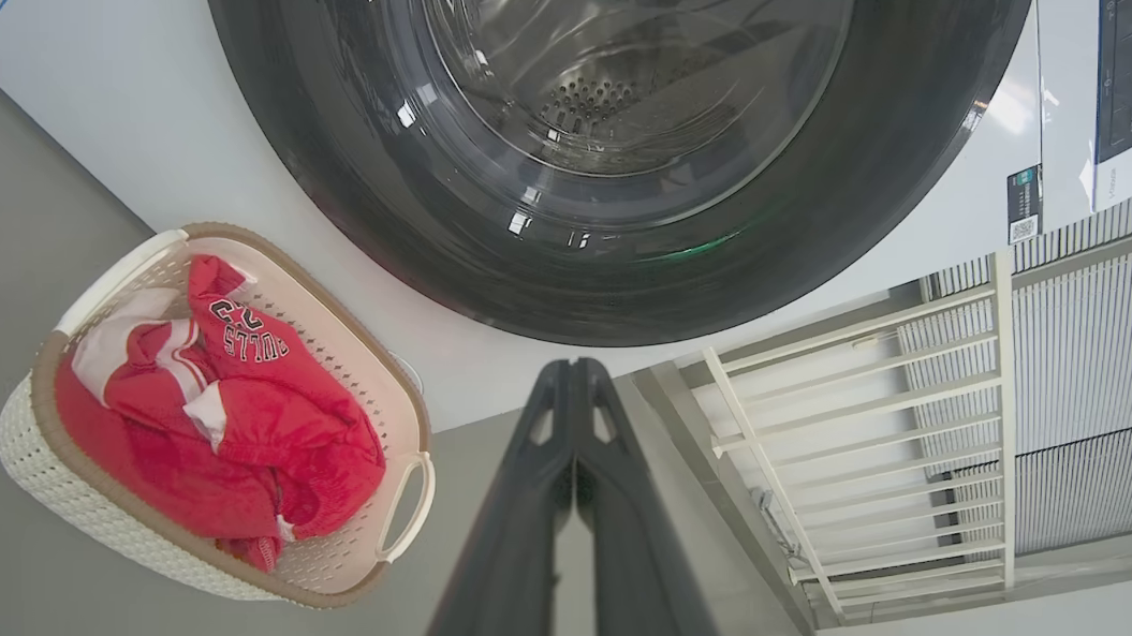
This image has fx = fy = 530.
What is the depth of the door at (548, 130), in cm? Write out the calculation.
Physical size: about 47.9 cm
Opposite edges: (263, 130), (973, 130)
Apparent size = 973 - 263 = 710 px
Depth = focal length * physical size / apparent size = 530 * 47.9 / 710 = 35.8 cm
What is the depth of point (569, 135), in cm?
42.8
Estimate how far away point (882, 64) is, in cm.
32.5
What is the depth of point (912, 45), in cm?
31.3
